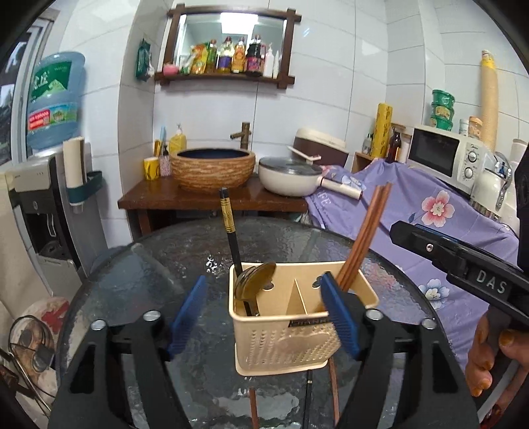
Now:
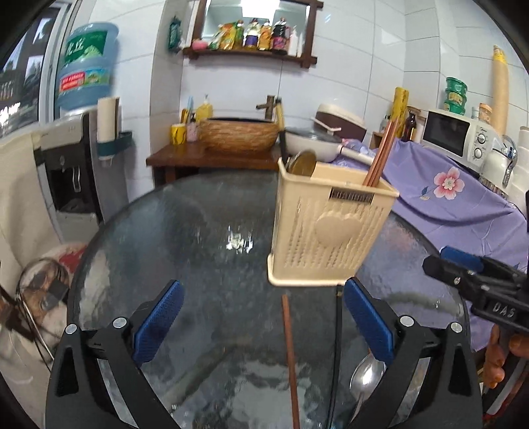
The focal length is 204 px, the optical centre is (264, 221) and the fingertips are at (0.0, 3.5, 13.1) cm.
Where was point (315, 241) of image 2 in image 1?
[278, 351]
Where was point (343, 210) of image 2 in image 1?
[305, 331]
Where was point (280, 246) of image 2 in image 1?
[240, 355]
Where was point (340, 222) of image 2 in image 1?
[304, 338]
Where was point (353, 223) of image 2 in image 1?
[319, 337]
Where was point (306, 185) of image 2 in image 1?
[259, 322]
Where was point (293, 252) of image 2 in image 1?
[255, 357]
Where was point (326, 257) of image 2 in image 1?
[292, 356]
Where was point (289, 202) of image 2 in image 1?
[241, 334]
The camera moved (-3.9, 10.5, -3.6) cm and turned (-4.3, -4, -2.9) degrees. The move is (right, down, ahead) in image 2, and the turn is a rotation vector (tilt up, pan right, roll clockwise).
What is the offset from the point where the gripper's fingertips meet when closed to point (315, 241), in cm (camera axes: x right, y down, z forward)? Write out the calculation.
Match in image 1: (278, 351)
Lens distortion: too large to triangulate
Depth ≈ 23.2 cm
Right of the camera = (x − centre x) × depth / focal length = (315 − 264) × 23.2 / 204 = 5.8 cm
Down from the camera = (y − centre y) × depth / focal length = (241 − 221) × 23.2 / 204 = 2.3 cm
From the fingertips = (right, down, depth) − fingertips = (5.8, 2.3, 23.2) − (0.0, 3.5, 13.1) = (5.8, -1.2, 10.1) cm
If I closed now, would that point be between the fingertips? no
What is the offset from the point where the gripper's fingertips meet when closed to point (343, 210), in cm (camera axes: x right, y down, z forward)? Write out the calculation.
Match in image 1: (305, 331)
Lens distortion: too large to triangulate
Depth ≈ 20.8 cm
Right of the camera ≈ 8.5 cm
Down from the camera ≈ -1.3 cm
From the fingertips = (right, down, depth) − fingertips = (8.5, -1.3, 20.8) − (0.0, 3.5, 13.1) = (8.5, -4.8, 7.7) cm
If I closed now, would that point be between the fingertips? no
